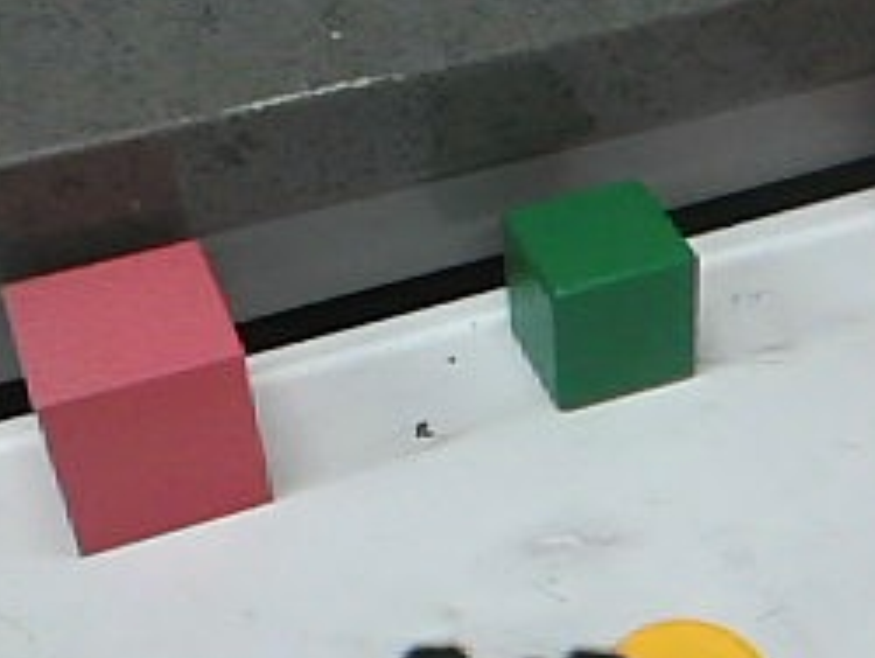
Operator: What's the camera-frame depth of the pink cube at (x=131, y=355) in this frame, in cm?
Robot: 48.4 centimeters, roughly.
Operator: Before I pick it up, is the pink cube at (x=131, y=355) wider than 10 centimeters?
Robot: No.
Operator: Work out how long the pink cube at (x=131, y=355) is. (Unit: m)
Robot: It's about 0.081 meters long.
